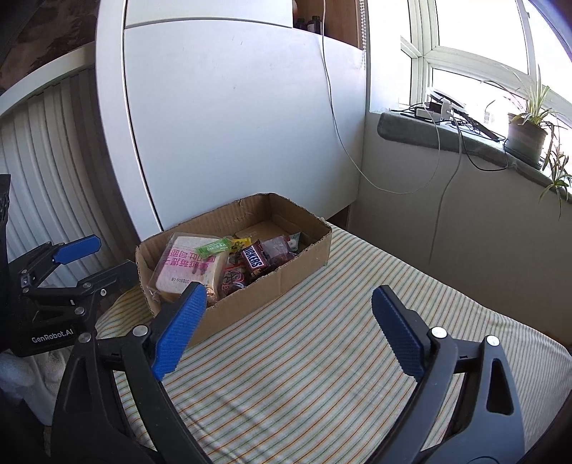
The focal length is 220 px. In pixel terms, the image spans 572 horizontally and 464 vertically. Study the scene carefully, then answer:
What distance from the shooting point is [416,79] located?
869mm

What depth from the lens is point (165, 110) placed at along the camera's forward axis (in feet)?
0.780

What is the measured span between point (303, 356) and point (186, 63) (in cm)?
40.4

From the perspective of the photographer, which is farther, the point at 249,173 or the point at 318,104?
the point at 318,104

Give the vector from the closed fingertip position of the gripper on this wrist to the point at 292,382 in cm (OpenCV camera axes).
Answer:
(0.4, 12.5, 5.4)

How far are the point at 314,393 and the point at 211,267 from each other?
18.7 cm

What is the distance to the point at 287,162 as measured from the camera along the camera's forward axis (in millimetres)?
449

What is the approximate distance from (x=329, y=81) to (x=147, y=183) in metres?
0.430

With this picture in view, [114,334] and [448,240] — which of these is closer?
[114,334]

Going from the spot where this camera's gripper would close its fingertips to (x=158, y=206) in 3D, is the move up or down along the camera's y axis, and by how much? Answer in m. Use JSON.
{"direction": "up", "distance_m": 0.065}

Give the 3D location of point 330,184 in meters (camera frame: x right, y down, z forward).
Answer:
(0.120, -0.114, 0.597)

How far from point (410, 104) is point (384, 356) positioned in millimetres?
1265

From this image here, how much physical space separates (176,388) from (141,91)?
360 millimetres

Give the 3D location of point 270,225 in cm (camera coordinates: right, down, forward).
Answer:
(-3.0, 0.0, 40.6)

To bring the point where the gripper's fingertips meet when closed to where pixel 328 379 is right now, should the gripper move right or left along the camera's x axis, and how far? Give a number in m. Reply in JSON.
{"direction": "right", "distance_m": 0.041}

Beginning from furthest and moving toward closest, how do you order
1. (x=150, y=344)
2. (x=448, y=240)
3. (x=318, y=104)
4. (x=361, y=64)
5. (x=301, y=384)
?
(x=448, y=240) → (x=361, y=64) → (x=318, y=104) → (x=301, y=384) → (x=150, y=344)

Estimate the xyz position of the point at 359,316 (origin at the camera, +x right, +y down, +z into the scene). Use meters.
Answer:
(0.090, 0.114, 0.249)

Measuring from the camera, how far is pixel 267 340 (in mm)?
228

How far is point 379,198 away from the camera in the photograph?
0.671 meters

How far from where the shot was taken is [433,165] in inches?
19.22

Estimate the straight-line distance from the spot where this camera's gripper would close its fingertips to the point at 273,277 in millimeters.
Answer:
119

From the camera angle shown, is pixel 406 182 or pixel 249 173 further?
pixel 406 182

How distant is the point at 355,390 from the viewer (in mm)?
172

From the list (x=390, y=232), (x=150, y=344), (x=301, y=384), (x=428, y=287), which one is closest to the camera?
(x=150, y=344)

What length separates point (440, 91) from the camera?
74.9 cm

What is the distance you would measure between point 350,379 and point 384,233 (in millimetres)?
598

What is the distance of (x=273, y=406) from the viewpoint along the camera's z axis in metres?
0.161
